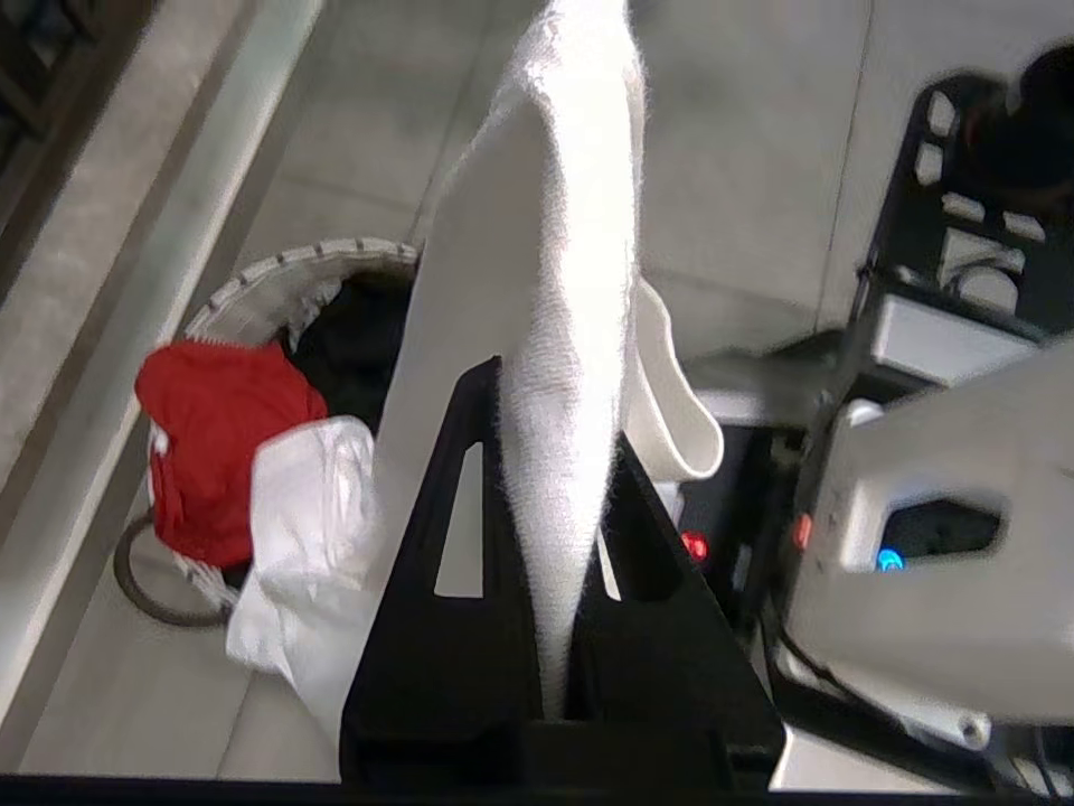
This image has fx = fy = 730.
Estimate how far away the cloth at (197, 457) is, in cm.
66.4
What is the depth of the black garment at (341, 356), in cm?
70.4
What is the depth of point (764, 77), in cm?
116.3
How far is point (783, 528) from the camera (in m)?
0.582
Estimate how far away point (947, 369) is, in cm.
51.8
